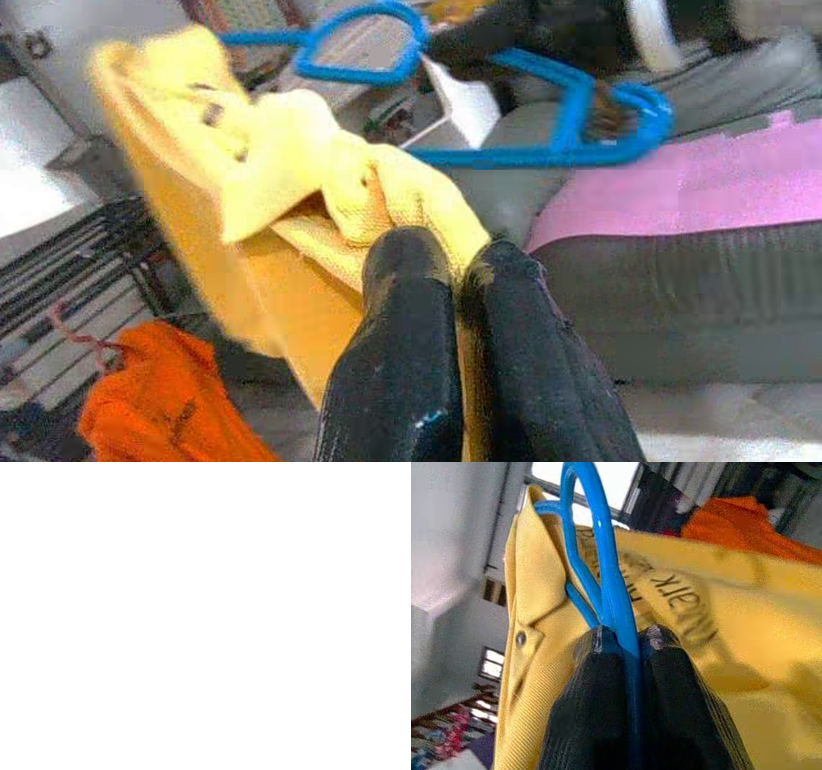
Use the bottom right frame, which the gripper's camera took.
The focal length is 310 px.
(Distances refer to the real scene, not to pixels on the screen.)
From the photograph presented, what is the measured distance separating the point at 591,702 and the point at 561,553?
103 millimetres

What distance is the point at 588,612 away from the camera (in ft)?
0.419

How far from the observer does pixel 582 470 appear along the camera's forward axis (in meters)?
0.094

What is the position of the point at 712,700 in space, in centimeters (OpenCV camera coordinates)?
(2.0, 1.8, 6.7)

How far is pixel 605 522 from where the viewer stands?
93 mm

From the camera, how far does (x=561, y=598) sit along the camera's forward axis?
140 mm

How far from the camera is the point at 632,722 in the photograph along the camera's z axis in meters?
0.072

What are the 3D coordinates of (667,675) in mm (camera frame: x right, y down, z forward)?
(11, 13, 68)

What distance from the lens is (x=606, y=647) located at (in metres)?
0.078

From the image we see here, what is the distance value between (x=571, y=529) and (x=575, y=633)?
1.73 inches

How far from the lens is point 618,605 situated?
0.089 metres

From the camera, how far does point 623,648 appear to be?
8.2 centimetres

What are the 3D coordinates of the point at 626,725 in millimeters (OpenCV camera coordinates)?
(2, 22, 62)

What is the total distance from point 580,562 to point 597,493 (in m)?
0.036

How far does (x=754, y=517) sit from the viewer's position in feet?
3.134
